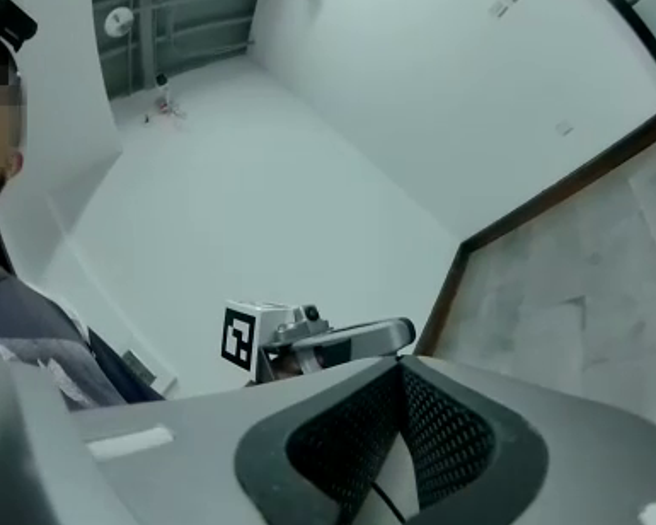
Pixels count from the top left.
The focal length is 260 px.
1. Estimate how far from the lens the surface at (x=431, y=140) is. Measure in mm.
~1875 millimetres.
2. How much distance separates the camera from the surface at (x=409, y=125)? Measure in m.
~1.911 metres.
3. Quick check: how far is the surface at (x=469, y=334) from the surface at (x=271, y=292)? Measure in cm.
~137.2 centimetres.
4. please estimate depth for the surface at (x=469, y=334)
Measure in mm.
~1595 millimetres.
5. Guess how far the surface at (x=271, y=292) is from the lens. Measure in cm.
~175.6 centimetres.
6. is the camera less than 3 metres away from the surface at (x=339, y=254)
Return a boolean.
True
